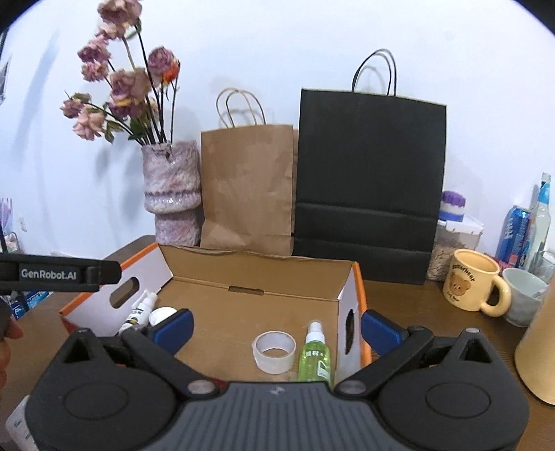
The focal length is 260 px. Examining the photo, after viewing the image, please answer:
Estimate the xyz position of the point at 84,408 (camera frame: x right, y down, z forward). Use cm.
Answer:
(-4.4, 3.5, 3.7)

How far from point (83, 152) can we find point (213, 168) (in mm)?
558

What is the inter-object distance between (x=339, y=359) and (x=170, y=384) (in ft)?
0.792

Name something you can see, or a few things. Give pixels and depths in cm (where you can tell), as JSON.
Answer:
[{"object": "clear bottle", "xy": [543, 222]}, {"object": "blue can", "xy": [514, 236]}, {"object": "green spray bottle", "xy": [315, 353], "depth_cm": 24.9}, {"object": "tape roll", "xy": [273, 351]}, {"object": "yellow bear mug", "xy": [473, 286], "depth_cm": 32.5}, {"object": "pale cup", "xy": [525, 295]}]

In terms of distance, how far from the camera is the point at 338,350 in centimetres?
28.0

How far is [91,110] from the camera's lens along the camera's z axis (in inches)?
14.09

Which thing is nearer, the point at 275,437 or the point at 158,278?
the point at 275,437

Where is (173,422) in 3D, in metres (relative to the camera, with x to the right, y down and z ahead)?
(-0.022, 0.036, 0.041)

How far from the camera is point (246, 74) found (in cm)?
45.9

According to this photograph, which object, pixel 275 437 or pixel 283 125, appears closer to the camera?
pixel 275 437

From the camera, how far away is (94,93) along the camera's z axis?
0.543 meters

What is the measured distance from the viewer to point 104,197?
0.680 metres

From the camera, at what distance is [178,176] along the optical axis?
0.479m

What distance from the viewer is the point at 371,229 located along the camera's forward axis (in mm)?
418

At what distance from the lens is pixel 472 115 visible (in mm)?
375

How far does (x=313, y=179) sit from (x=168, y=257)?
0.917 feet

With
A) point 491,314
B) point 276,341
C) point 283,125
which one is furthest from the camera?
point 283,125

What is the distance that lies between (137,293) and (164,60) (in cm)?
38.1
